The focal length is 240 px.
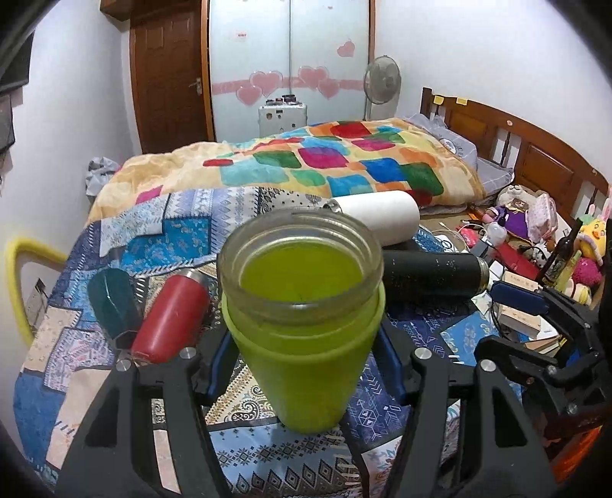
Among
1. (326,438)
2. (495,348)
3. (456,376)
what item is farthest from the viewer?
(326,438)

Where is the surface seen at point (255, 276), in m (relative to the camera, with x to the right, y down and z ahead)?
(-0.017, 0.010, 0.077)

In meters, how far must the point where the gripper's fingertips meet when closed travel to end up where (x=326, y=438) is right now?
0.129

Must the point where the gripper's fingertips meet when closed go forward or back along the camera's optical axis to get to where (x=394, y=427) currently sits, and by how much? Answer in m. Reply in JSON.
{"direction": "forward", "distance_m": 0.020}

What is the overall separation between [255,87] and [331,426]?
2.147m

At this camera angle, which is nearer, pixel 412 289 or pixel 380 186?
pixel 412 289

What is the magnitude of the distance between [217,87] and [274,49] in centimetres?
57.9

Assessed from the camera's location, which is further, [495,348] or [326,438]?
[326,438]

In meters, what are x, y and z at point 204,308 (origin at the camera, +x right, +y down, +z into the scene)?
(-0.112, 0.068, 0.236)

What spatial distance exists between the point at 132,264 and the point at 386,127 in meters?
1.151

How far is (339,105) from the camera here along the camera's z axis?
6.251 ft

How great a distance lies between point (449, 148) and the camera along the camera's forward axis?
0.949 m

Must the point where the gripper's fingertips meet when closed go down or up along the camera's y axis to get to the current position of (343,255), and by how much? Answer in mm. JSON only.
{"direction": "up", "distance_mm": 32}

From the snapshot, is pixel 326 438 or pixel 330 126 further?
pixel 330 126

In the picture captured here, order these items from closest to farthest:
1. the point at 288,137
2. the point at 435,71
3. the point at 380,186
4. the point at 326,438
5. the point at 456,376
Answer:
1. the point at 456,376
2. the point at 326,438
3. the point at 380,186
4. the point at 288,137
5. the point at 435,71

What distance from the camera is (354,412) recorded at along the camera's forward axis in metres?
0.168

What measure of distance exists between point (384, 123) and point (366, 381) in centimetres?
124.2

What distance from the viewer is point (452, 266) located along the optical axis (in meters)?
0.233

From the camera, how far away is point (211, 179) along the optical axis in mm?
547

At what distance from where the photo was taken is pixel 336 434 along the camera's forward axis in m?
0.152

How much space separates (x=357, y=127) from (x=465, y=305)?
100.0 cm

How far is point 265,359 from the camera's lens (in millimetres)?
70

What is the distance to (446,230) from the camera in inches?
28.06

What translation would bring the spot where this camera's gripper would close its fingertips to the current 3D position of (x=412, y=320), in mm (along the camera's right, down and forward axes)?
(125, 52, 118)

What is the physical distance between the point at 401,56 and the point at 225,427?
2.250 meters

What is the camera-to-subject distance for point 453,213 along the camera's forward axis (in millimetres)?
806

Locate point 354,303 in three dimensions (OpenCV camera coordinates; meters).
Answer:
(0.013, 0.015, 0.062)
